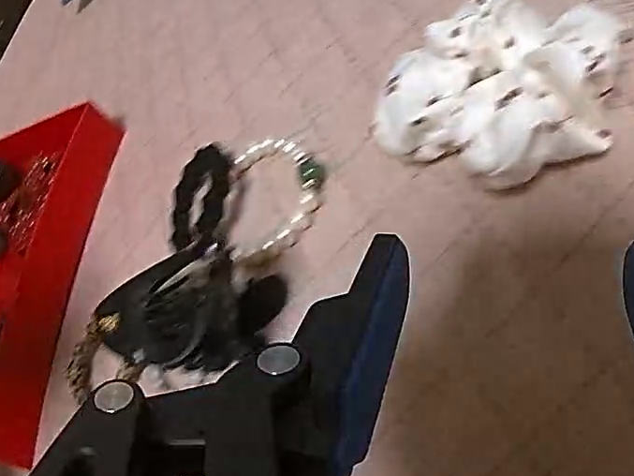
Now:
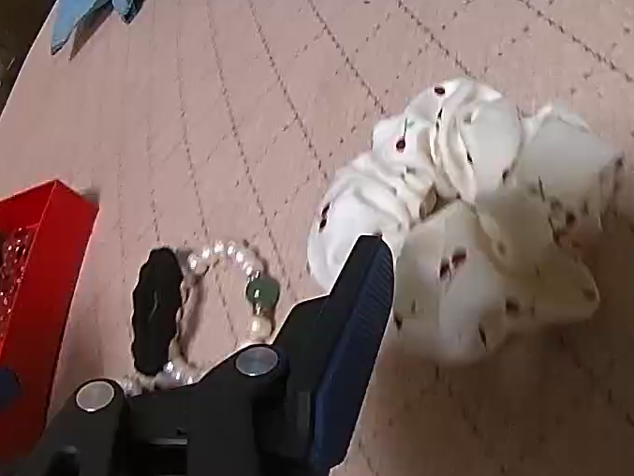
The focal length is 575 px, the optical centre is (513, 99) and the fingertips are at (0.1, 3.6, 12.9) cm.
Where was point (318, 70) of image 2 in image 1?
[359, 0]
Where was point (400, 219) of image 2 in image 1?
[454, 88]
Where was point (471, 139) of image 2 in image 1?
[511, 30]
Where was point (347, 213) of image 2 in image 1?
[413, 81]
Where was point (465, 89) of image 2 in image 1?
out of view
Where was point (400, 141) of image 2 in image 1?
[453, 31]
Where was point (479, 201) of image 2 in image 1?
[520, 67]
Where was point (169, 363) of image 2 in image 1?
[212, 244]
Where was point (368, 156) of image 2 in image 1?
[421, 50]
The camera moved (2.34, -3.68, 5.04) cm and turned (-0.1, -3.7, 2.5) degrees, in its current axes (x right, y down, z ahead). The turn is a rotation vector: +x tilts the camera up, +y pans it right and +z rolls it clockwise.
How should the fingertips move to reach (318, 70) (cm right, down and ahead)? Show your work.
Same point in image 1: (359, 0)
Lens distortion: small
With the camera's turn undone = (359, 0) rotated by (0.1, 3.7, -2.5) degrees = (394, 6)
Disparity in x = 394 − 318 = 76 px
Pixels from centre = 394 − 513 = -119 px
Depth = (focal length × move right − pixels from centre × move ahead) ÷ disparity = (575 × 2.34 − (-119) × 5.04) ÷ 76 = (1345.5 − (-599.76)) ÷ 76 = 1945.26 ÷ 76 = 25.6 cm
Right of the camera ≈ -9.1 cm
Down from the camera ≈ -1.3 cm
Offset = (right, down, depth) − fingertips = (-9.1, -1.3, 25.6) − (0.1, 3.6, 12.9) = (-9.2, -4.9, 12.7) cm
Between the fingers? no
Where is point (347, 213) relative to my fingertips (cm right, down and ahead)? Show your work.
Same point in image 1: (413, 81)
Lens distortion: small
With the camera's turn undone = (413, 81) rotated by (0.1, 3.7, -2.5) degrees = (450, 84)
Disparity in y = 84 − 213 = -129 px
Pixels from centre = 84 − 99 = -15 px
Depth = (focal length × move down − pixels from centre × move ahead) ÷ disparity = (575 × (-3.68) − (-15) × 5.04) ÷ (-129) = (-2116 − (-75.6)) ÷ (-129) = -2040.4 ÷ (-129) = 15.8 cm
Right of the camera ≈ -4.8 cm
Down from the camera ≈ 3.3 cm
Offset = (right, down, depth) − fingertips = (-4.8, 3.3, 15.8) − (0.1, 3.6, 12.9) = (-4.9, -0.3, 2.9) cm
Between the fingers? no
